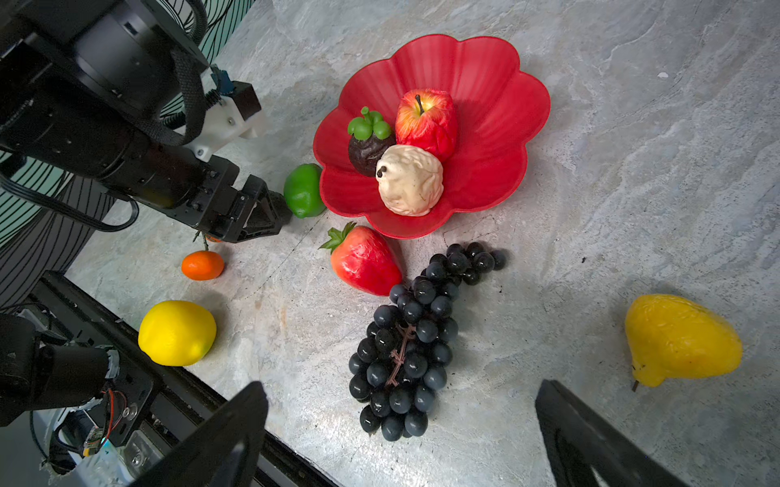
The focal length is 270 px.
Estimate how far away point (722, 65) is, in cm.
27.0
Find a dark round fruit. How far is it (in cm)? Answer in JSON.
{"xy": [415, 364], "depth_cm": 20.9}
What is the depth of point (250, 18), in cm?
63.4
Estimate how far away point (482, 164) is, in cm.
30.3
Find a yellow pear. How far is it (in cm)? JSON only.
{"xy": [683, 342], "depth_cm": 16.6}
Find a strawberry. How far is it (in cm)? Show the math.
Pixel: (364, 262)
Edges: (337, 275), (387, 244)
Apparent size = √((387 - 337)² + (275 - 244)²) = 59 px
True size ≈ 5.6 cm
Depth = focal length · true size / apparent size = 270 · 5.6 / 59 = 25.6 cm
